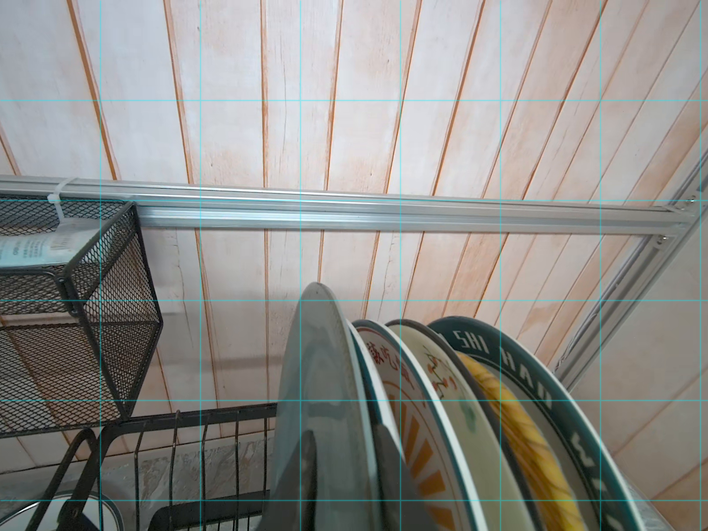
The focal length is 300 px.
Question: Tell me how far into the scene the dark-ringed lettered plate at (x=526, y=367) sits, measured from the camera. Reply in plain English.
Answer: The dark-ringed lettered plate at (x=526, y=367) appears at a camera distance of 14.8 cm.

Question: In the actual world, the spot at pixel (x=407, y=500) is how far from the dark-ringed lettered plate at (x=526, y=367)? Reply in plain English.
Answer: The dark-ringed lettered plate at (x=526, y=367) lies at a distance from the spot at pixel (x=407, y=500) of about 11.2 cm.

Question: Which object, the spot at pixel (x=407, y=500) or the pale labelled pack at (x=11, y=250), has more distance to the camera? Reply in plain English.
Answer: For the spot at pixel (x=407, y=500) versus the pale labelled pack at (x=11, y=250), the deeper object is the pale labelled pack at (x=11, y=250).

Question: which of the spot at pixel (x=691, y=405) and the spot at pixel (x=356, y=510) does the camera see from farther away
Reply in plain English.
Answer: Ranking the spot at pixel (x=691, y=405) and the spot at pixel (x=356, y=510) by depth, the farther comes out as the spot at pixel (x=691, y=405).

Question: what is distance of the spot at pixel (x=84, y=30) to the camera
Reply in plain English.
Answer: The spot at pixel (x=84, y=30) appears at a camera distance of 23.2 cm.

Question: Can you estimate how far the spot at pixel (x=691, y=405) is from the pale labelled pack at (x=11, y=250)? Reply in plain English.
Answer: distance from the pale labelled pack at (x=11, y=250) to the spot at pixel (x=691, y=405) is roughly 85.6 cm

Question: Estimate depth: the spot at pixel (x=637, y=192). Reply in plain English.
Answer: The spot at pixel (x=637, y=192) appears at a camera distance of 46.9 cm.

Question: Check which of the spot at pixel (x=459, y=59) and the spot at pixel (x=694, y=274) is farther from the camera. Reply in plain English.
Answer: Of the spot at pixel (x=459, y=59) and the spot at pixel (x=694, y=274), the one farther from the camera is the spot at pixel (x=694, y=274).

